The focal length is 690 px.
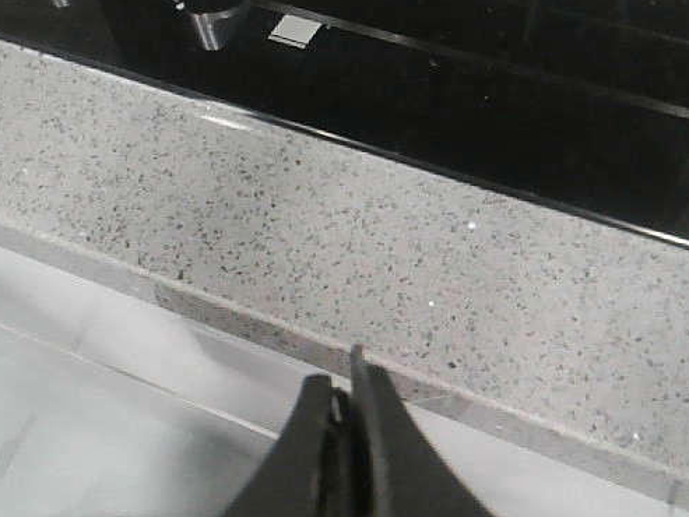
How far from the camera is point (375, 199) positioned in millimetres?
289

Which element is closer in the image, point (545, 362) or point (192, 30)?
point (545, 362)

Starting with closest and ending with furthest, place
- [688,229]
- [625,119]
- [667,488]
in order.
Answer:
[667,488] < [688,229] < [625,119]

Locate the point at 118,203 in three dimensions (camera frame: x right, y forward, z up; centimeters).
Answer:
(-9.6, 28.9, 2.3)

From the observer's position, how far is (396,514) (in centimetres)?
7.3

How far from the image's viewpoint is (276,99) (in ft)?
1.012

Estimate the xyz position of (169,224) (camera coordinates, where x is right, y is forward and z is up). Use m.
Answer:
(-0.073, 0.285, 0.014)

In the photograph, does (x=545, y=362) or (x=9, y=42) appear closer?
(x=545, y=362)

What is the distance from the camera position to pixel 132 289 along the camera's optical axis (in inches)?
11.31

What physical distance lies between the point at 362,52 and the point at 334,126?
0.143ft

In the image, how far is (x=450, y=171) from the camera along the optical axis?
0.290 meters

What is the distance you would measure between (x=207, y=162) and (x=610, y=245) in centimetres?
17.0

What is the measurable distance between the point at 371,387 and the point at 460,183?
19.9 cm

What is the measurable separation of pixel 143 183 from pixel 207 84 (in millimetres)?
57

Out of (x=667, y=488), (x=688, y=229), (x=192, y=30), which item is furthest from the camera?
(x=192, y=30)

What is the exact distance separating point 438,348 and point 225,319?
85 mm

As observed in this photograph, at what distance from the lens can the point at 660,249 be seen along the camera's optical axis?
0.274m

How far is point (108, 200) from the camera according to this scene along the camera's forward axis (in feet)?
0.951

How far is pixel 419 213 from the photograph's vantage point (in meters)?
0.286

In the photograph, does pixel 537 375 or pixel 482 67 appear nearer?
pixel 537 375

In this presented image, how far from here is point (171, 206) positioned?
289 millimetres

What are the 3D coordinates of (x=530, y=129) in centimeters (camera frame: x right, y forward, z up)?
(8.0, 29.7, 5.6)

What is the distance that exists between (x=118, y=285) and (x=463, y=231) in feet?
0.478
